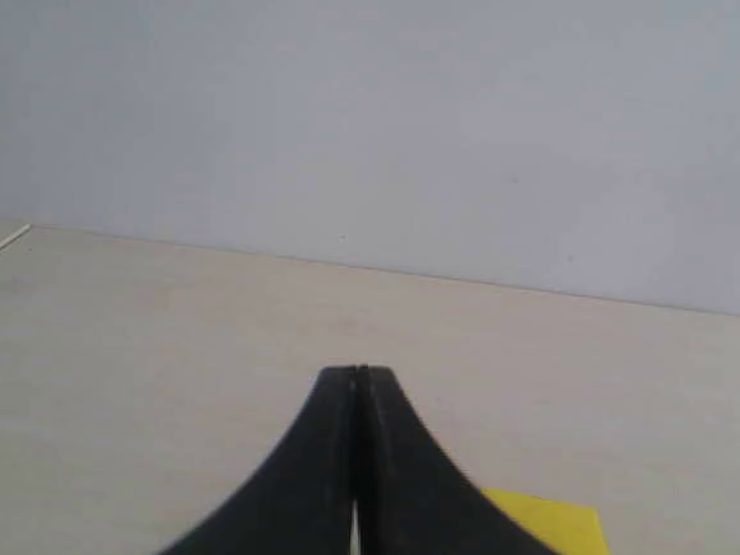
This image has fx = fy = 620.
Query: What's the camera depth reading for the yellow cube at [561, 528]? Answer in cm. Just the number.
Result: 31.6
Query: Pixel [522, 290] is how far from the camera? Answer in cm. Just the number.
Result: 71.3
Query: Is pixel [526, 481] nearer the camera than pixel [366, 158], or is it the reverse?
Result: pixel [526, 481]
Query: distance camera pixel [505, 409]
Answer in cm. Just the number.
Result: 50.7
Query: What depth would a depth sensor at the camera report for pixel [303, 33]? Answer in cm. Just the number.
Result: 58.8
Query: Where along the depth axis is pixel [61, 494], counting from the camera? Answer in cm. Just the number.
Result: 37.5
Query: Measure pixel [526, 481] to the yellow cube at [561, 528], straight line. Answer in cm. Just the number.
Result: 12.2
